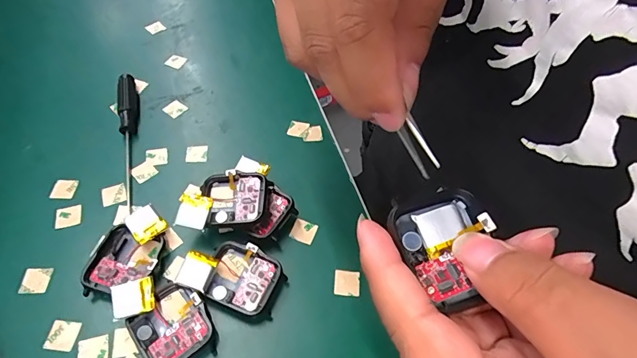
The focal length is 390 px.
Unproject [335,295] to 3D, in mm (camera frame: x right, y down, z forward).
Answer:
(10, 70, 238)

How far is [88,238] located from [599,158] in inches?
11.17

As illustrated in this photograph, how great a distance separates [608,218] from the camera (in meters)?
0.17

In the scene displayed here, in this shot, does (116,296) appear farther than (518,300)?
Yes

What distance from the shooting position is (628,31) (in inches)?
5.99

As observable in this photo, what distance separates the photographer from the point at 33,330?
21.5 centimetres

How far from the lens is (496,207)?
0.21m

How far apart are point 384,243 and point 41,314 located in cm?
20.3

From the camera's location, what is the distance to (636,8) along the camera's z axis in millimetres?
148

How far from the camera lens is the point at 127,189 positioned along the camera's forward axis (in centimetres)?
26.9

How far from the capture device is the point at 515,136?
0.686ft

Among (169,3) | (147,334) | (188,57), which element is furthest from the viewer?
(169,3)

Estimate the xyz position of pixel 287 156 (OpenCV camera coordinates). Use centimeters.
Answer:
(-2.4, -1.7, 29.9)

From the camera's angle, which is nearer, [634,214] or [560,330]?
[560,330]

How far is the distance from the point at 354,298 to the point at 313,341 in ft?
0.11

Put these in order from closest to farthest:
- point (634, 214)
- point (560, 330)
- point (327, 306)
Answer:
point (560, 330) < point (634, 214) < point (327, 306)

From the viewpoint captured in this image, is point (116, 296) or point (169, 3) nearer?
point (116, 296)

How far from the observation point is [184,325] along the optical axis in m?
0.21

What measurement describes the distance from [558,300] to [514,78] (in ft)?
0.43

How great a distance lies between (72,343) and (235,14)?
0.33 m

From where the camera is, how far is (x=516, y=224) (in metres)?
0.20

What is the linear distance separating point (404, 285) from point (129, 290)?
158mm

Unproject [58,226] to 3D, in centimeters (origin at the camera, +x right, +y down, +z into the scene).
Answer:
(-16.9, 3.1, 25.1)
